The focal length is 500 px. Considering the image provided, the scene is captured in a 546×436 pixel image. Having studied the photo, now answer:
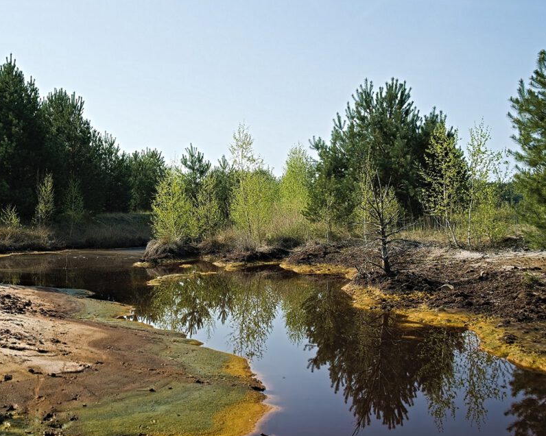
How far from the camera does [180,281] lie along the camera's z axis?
2286 cm

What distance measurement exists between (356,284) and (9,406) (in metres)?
14.1

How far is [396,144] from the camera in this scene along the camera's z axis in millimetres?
27590

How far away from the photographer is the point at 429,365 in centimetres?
983

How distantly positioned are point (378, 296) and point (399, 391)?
25.5 ft

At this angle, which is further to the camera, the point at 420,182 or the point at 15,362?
the point at 420,182

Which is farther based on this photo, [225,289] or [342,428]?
[225,289]

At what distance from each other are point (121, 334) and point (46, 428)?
16.6ft

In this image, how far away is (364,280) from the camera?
18.7 meters

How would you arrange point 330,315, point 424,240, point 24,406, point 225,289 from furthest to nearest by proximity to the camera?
point 424,240 → point 225,289 → point 330,315 → point 24,406

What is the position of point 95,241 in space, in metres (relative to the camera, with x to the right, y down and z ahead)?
(-16.00, 2.14, 44.37)

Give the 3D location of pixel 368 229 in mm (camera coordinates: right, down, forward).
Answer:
(5158, 668, 27213)

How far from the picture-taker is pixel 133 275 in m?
25.0

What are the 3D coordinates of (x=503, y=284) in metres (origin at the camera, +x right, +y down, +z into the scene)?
(6.72, 1.95, 14.81)

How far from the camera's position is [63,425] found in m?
6.27

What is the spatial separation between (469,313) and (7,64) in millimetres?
41258

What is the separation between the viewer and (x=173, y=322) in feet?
45.9

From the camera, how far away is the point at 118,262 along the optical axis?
31.4 metres

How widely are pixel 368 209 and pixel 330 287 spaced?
12.2 ft

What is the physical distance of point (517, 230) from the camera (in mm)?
23230

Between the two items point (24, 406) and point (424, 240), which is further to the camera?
point (424, 240)

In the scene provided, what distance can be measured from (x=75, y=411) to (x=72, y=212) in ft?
130

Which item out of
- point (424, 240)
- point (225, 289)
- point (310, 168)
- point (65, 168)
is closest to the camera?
point (225, 289)
